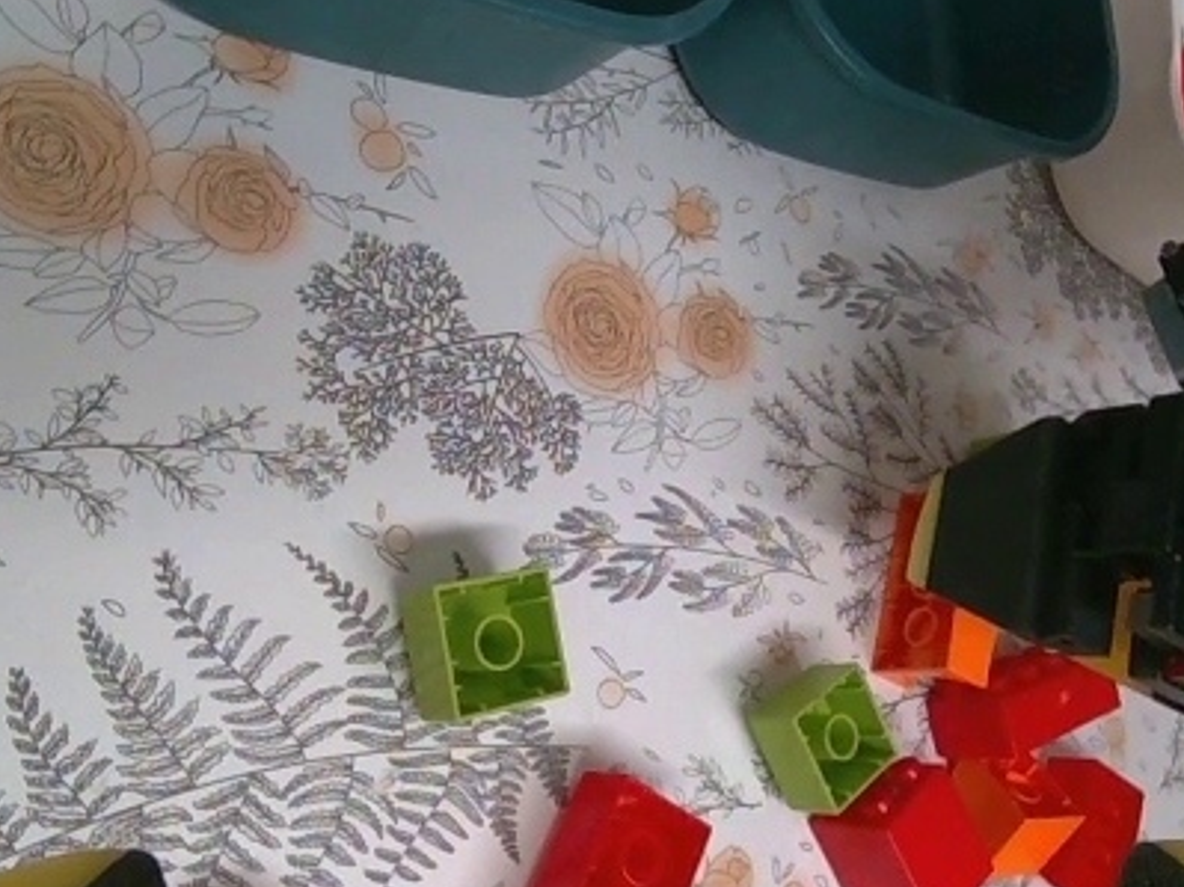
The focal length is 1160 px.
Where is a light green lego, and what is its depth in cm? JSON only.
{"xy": [479, 636], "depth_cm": 27.0}
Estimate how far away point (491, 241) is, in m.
0.316
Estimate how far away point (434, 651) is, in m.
0.267
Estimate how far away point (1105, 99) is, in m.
0.393
